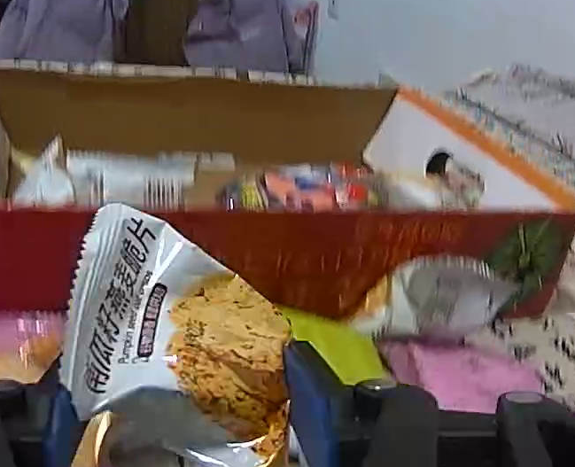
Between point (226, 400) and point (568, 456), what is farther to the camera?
point (226, 400)

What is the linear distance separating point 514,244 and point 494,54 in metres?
1.139

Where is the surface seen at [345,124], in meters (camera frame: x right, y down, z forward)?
(0.048, -0.087, 0.527)

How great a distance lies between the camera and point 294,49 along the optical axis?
1409 mm

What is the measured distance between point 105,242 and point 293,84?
0.367m

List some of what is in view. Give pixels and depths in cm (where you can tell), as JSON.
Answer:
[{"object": "red cardboard box", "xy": [243, 252]}, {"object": "silver oat crisp packet", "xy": [172, 340], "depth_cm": 14.9}]

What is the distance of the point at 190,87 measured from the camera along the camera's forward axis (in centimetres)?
47.2

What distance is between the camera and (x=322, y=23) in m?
2.180

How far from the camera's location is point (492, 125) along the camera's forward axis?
0.770 metres

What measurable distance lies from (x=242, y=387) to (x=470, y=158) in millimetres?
334

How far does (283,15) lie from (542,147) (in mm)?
812

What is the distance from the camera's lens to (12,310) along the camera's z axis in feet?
0.853

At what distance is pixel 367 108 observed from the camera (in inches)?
20.71

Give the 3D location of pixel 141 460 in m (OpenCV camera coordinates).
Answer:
(-0.051, 0.083, 0.228)

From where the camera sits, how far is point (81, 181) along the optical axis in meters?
0.296

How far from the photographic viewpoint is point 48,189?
0.981 ft

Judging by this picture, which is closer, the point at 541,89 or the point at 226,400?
the point at 226,400

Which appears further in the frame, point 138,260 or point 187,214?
point 187,214
